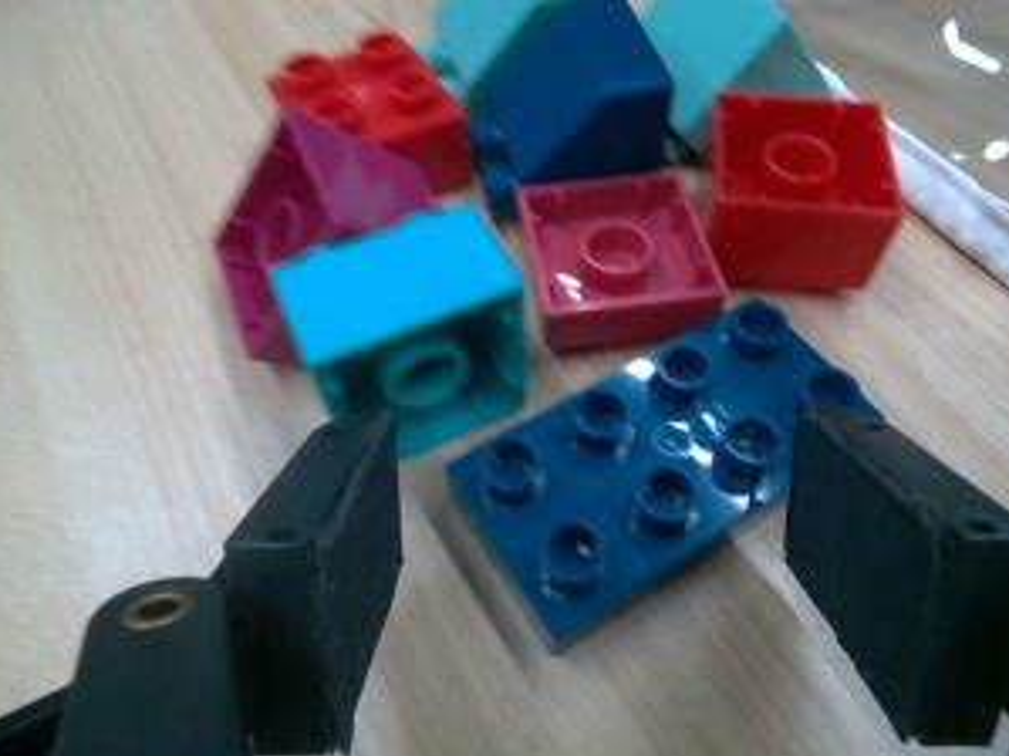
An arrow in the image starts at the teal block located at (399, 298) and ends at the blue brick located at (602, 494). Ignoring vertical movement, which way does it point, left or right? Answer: right
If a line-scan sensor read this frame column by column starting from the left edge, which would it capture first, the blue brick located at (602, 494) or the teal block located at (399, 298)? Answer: the teal block
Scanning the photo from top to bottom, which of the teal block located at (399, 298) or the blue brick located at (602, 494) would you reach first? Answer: the teal block
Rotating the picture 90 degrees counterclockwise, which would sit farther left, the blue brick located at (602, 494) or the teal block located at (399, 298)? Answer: the teal block
